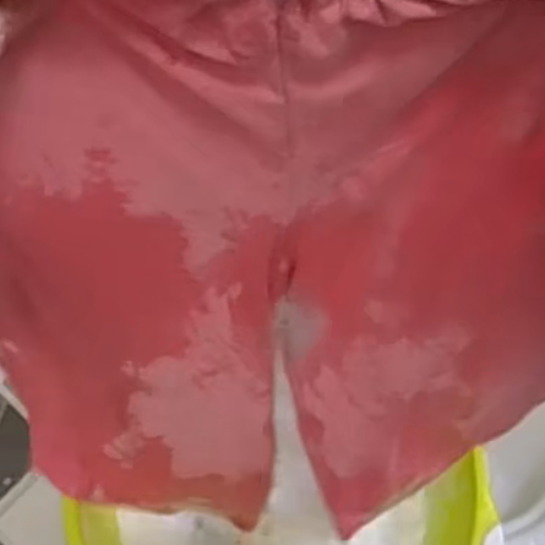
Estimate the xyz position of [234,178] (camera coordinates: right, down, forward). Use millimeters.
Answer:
(-18, -46, 416)

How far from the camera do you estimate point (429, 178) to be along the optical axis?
1.412 ft

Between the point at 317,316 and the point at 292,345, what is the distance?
0.110 feet

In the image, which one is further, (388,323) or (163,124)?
(388,323)

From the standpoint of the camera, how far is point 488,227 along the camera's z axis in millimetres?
456

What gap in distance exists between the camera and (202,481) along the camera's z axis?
68.0 cm

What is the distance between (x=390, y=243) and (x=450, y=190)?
0.050 m

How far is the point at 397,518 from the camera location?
32.61 inches

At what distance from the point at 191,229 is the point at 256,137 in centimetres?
8.4

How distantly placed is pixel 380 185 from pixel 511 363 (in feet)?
0.722

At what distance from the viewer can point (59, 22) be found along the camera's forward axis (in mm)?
301

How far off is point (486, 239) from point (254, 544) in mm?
483

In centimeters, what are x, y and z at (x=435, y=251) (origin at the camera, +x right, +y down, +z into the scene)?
(9.0, -1.2, 47.6)

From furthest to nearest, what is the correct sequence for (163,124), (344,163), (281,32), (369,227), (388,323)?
(388,323)
(369,227)
(344,163)
(163,124)
(281,32)

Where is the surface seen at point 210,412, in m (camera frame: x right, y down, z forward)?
(-0.042, 0.094, 0.585)

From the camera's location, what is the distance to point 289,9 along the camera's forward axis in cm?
29.5

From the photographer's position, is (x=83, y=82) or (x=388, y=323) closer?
(x=83, y=82)

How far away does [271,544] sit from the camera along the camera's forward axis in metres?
0.834

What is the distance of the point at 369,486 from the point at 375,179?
338 mm

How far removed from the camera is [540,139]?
38.4cm

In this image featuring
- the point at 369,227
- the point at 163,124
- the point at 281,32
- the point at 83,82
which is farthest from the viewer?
the point at 369,227

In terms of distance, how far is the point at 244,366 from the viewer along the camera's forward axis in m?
0.557
